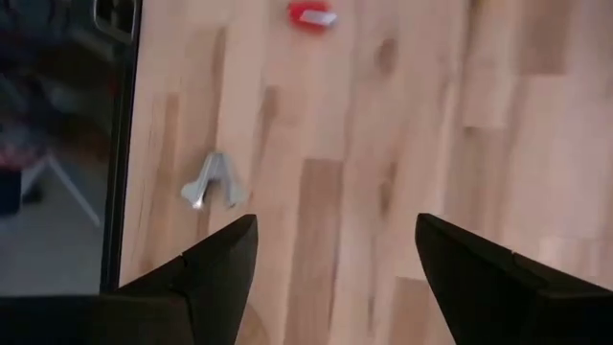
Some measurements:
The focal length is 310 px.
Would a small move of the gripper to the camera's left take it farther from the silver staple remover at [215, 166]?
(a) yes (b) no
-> (b) no
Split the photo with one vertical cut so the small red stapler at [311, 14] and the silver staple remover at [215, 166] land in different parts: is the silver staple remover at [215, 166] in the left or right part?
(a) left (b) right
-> (a) left
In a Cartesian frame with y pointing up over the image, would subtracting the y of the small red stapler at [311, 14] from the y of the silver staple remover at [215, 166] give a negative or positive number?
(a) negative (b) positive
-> (a) negative
